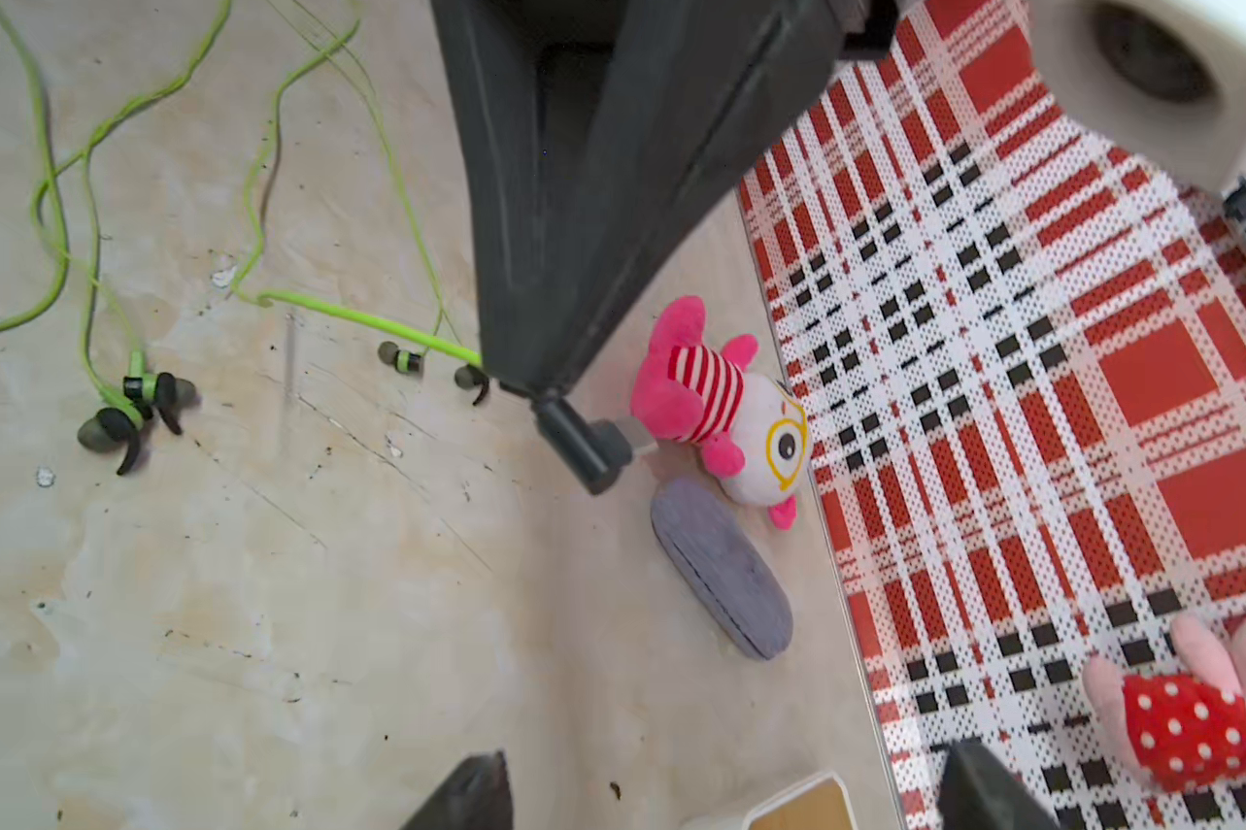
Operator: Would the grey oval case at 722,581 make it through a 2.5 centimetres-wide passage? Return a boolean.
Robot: false
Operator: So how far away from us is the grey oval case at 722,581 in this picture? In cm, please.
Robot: ~50 centimetres
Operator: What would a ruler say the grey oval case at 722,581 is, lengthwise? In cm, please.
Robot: ~16 centimetres
